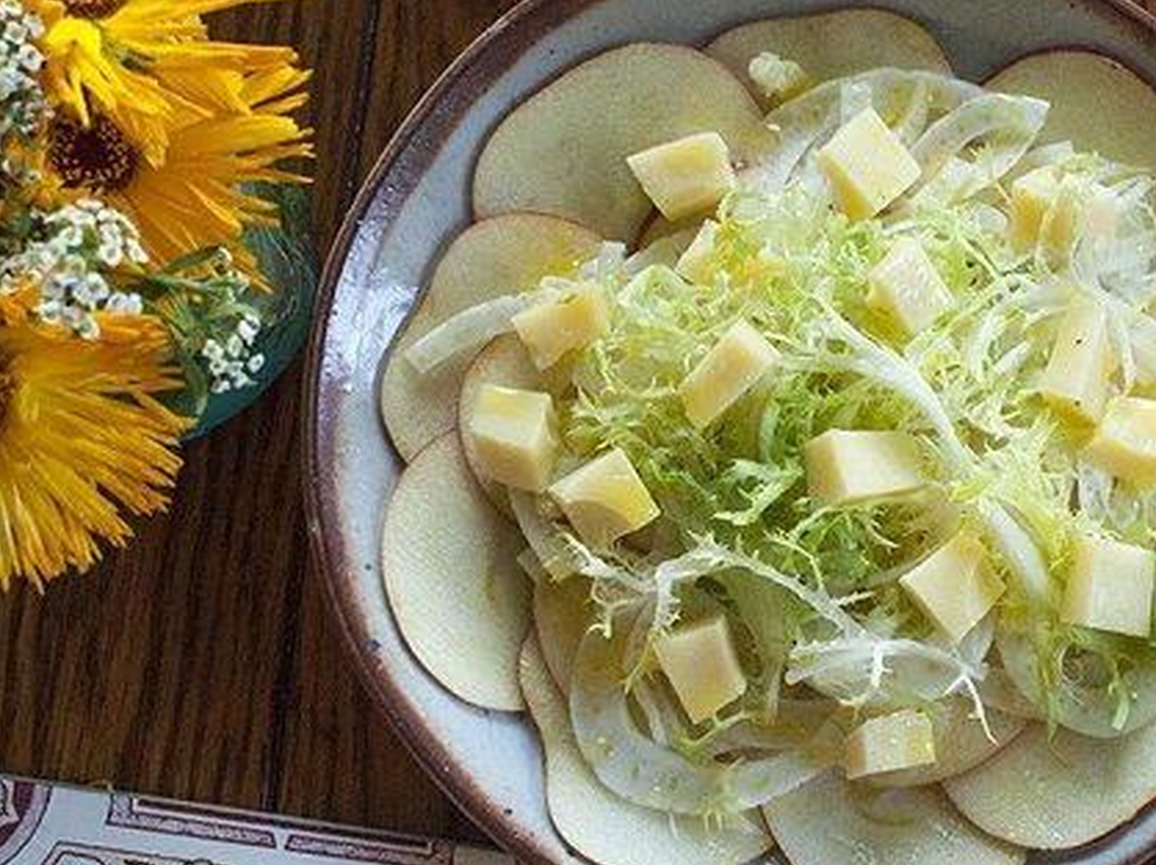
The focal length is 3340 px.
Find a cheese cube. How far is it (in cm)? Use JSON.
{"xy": [861, 465], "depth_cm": 72.9}
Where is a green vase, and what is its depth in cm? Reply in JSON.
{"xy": [277, 305], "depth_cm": 75.1}
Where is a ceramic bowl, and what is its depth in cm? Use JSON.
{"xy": [698, 6], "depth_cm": 75.5}
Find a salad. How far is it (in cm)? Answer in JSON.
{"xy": [847, 460], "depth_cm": 72.8}
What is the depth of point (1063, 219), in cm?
74.6
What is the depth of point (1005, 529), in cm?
73.5
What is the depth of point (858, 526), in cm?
74.2
